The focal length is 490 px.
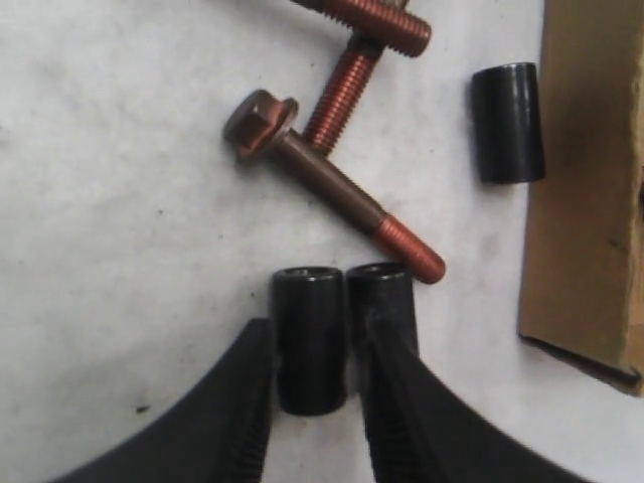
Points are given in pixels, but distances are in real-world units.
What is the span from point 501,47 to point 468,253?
64 millimetres

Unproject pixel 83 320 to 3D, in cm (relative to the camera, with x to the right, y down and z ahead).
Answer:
(-5.3, 2.2, 11.1)

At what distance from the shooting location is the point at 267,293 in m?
0.127

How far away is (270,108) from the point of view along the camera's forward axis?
0.111 meters

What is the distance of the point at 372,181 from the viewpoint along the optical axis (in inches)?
5.45

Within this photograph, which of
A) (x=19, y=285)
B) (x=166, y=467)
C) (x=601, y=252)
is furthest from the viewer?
(x=601, y=252)

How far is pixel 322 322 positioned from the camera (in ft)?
0.388

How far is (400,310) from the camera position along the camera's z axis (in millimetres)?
126

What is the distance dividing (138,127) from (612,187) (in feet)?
0.401

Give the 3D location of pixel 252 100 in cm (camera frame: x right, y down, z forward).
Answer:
(-1.6, -2.7, 11.2)

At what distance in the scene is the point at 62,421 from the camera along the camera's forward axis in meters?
0.110

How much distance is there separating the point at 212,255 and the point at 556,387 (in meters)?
0.128

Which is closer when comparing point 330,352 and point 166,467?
point 166,467

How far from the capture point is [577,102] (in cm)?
14.6

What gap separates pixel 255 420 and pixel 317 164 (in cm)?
6.0

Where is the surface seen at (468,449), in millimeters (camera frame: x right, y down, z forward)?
(20, 31, 68)

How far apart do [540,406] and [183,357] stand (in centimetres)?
12.1

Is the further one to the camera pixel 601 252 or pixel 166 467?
pixel 601 252

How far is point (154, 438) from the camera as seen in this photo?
0.228ft

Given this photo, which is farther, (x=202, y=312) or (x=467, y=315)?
(x=467, y=315)

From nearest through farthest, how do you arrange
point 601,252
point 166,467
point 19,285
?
point 166,467 → point 19,285 → point 601,252

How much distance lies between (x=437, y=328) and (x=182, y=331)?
0.075m

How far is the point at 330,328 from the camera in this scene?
4.72 inches
